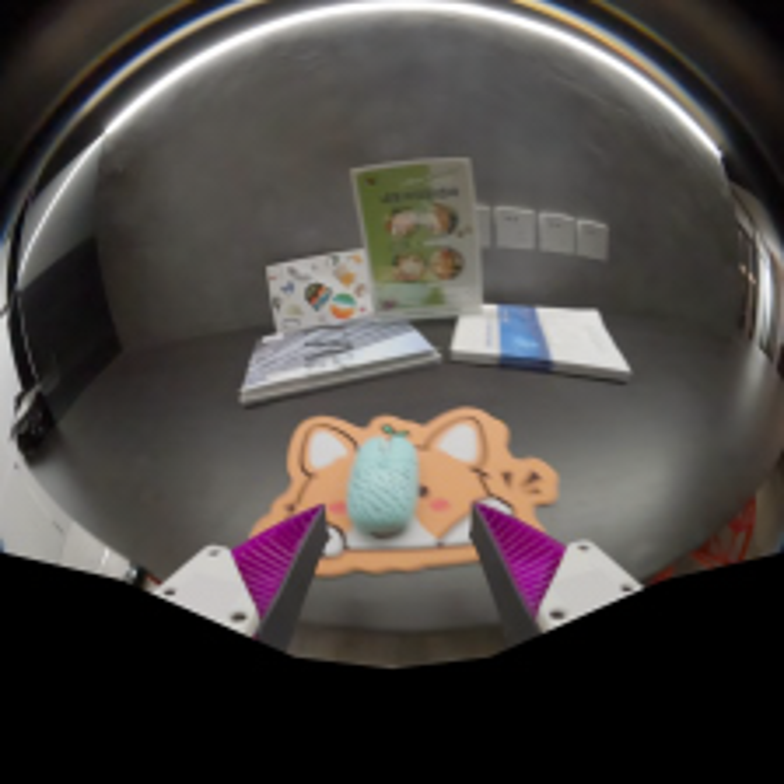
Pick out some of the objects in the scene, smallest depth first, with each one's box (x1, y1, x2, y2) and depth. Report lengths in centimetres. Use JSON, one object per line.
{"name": "light blue yarn ball", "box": [346, 434, 420, 536], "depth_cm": 24.5}
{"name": "orange cartoon placemat", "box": [252, 410, 556, 578], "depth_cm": 29.2}
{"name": "white and blue book", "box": [452, 304, 630, 382], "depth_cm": 46.4}
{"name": "green brochure", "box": [350, 158, 483, 318], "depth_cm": 48.1}
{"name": "white and blue book", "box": [238, 318, 441, 406], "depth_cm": 49.6}
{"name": "white wall socket", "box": [578, 220, 609, 262], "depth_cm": 51.9}
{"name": "white wall socket", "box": [539, 214, 578, 256], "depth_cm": 52.6}
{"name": "white wall socket", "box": [494, 206, 536, 248], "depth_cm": 53.0}
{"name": "white patterned card", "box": [266, 248, 374, 332], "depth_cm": 59.5}

